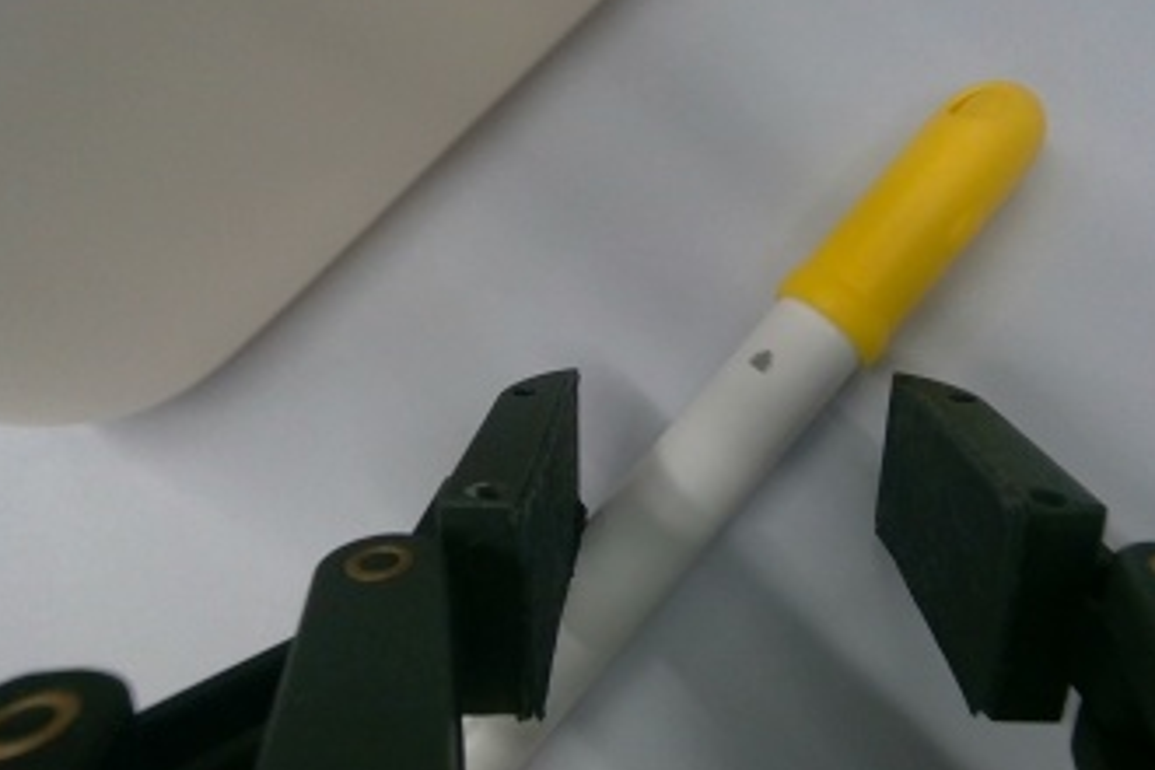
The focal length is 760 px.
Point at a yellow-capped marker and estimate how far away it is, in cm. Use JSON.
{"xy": [873, 271], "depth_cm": 10.7}
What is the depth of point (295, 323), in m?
0.132
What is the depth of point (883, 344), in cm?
10.9
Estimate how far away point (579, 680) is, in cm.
10.1
